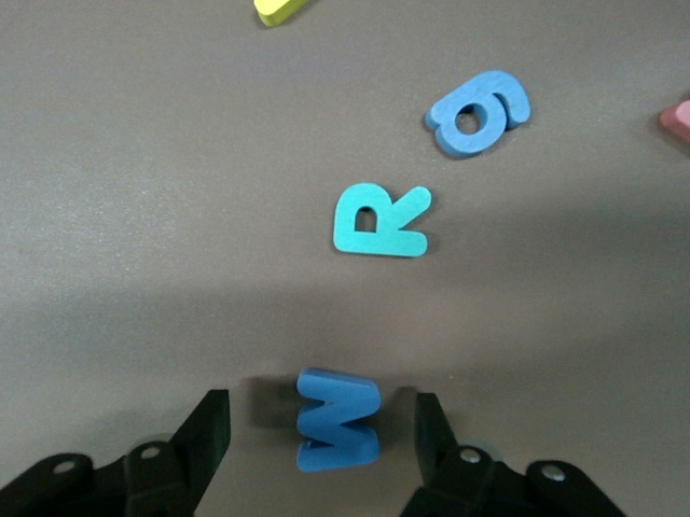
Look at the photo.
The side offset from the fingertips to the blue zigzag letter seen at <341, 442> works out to 0.3 inches right.
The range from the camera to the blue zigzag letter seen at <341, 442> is 6.0 inches.
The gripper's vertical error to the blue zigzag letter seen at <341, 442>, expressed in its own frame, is 0.1 inches down.
